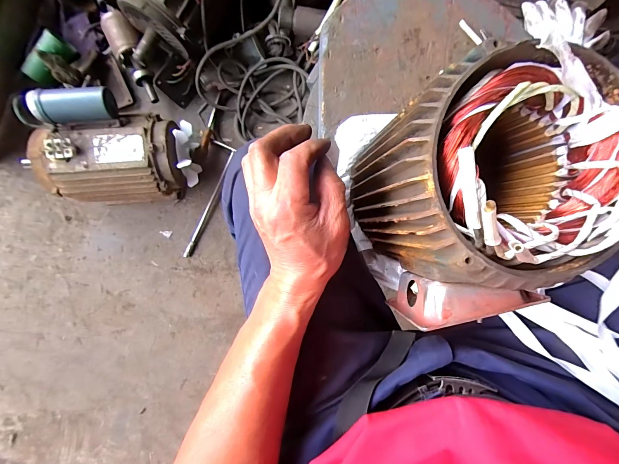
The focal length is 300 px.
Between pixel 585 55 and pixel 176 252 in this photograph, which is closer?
pixel 585 55

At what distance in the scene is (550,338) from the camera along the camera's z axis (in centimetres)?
34.0

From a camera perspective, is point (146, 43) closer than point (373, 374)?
No

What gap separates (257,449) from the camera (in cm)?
25.3

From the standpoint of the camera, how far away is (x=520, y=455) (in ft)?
0.751

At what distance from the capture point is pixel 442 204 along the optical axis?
0.658 feet

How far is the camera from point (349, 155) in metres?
0.387

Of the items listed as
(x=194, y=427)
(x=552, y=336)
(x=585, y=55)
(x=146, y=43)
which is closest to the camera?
(x=585, y=55)

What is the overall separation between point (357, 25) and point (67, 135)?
1.678ft

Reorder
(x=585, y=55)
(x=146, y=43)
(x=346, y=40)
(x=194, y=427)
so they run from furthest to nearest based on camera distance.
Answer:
(x=146, y=43) → (x=346, y=40) → (x=194, y=427) → (x=585, y=55)

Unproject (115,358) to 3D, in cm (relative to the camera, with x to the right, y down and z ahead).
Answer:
(-48.1, 31.5, 73.9)

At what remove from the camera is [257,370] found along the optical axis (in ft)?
0.817

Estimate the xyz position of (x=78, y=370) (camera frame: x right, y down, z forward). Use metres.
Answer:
(-0.578, 0.347, 0.746)

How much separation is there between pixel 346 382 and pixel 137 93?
75.3cm

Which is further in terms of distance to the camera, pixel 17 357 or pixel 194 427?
pixel 17 357

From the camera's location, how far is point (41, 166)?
0.535 meters

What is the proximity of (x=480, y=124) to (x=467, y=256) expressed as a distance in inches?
3.57

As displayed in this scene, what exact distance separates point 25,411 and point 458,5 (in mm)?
1211

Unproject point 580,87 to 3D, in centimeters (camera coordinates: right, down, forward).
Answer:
(18.6, -9.9, 20.5)

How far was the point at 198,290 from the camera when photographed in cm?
74.0

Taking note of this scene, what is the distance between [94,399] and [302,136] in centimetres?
87.0

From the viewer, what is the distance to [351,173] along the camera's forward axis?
38.3cm

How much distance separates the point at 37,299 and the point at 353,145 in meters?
0.810
